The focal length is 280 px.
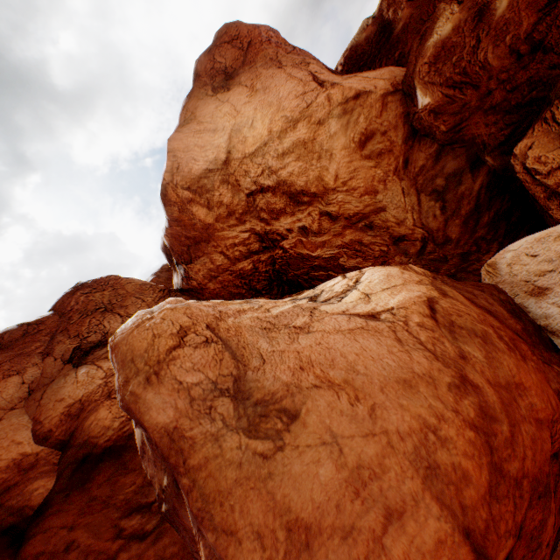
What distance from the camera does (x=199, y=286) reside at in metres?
22.2

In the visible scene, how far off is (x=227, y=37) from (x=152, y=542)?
28532 mm

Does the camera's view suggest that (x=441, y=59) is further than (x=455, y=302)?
Yes

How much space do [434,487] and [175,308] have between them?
5.46 m

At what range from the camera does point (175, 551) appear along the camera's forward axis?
10422mm

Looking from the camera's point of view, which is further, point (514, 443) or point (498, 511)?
point (514, 443)

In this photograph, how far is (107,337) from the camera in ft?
62.9

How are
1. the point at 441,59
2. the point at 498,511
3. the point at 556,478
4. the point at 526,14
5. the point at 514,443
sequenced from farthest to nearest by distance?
the point at 441,59 → the point at 526,14 → the point at 556,478 → the point at 514,443 → the point at 498,511

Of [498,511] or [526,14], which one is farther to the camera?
[526,14]

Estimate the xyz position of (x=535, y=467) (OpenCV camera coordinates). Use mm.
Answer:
(3792, 2781, 4148)

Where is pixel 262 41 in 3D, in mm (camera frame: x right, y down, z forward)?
(-1275, -16951, 19906)

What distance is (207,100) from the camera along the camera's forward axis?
1742cm

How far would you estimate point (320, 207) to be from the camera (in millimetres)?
16297

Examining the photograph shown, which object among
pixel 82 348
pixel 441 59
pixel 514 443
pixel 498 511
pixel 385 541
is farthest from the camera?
pixel 82 348

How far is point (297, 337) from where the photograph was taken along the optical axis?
18.1 feet

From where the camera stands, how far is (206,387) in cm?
486

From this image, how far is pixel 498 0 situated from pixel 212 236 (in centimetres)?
1741

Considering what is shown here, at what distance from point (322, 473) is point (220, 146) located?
16.5m

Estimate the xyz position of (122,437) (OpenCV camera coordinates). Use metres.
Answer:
(-7.02, 7.02, 12.52)

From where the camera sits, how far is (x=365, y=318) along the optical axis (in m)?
5.93

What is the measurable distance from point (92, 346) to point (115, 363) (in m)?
16.2

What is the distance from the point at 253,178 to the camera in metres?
16.2

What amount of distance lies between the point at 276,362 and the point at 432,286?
4.44 metres
